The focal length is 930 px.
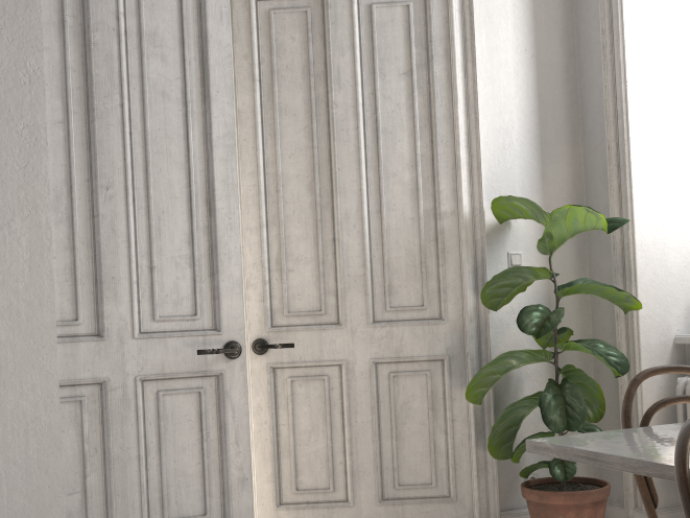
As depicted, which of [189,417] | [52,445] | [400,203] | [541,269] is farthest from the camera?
[400,203]

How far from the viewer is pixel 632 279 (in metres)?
4.35

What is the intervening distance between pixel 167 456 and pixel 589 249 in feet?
7.59

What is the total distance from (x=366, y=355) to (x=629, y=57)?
187cm

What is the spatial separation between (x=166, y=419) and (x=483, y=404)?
4.93 ft

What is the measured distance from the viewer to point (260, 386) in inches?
174

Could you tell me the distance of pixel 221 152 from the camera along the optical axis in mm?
4049

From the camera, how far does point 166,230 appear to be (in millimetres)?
3949

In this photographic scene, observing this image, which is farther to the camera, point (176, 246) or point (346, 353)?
point (346, 353)

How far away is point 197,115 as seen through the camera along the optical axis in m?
4.05

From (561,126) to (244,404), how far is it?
6.93ft

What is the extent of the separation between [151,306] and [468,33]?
1.99 meters

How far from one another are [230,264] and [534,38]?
1.94 meters

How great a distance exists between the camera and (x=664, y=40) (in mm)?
4505

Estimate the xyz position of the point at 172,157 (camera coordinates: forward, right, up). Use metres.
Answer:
(3.99, -0.73, 0.43)

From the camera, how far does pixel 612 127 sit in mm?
4460

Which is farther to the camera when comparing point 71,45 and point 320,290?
point 320,290

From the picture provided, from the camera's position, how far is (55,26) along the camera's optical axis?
385cm

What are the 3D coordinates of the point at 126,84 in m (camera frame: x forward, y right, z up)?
(3.94, -0.91, 0.73)

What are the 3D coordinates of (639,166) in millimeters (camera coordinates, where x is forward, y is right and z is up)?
(4391, 1387, 433)

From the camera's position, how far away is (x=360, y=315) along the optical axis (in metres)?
4.42

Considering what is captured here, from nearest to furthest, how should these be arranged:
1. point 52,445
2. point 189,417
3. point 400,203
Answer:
1. point 52,445
2. point 189,417
3. point 400,203

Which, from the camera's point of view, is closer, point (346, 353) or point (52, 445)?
point (52, 445)
